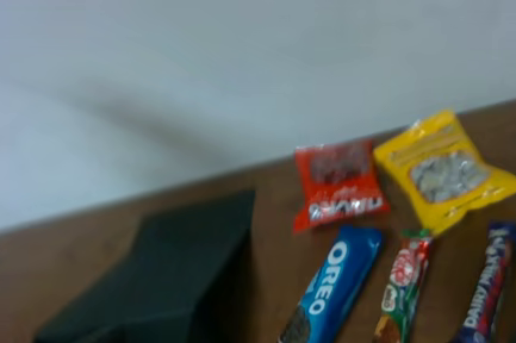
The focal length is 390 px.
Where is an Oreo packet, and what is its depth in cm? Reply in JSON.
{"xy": [321, 311], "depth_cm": 36.0}
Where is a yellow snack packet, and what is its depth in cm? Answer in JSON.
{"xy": [429, 156], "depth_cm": 46.1}
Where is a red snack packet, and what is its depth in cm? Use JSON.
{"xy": [336, 168], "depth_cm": 49.3}
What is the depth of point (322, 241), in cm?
46.7
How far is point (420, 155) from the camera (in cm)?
46.9
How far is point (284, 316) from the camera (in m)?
0.42
